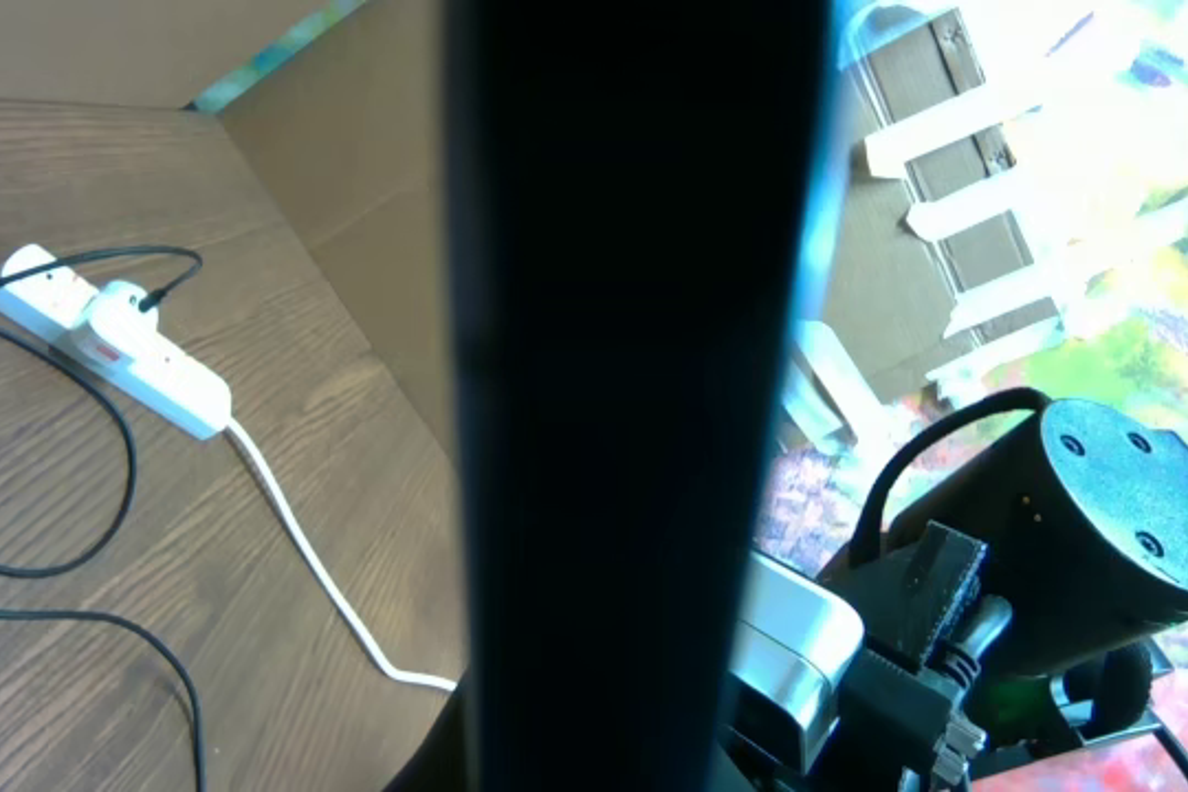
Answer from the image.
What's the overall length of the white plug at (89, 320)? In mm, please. 183 mm
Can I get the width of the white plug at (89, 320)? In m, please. 0.058 m
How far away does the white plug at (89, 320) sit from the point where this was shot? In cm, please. 53.1 cm
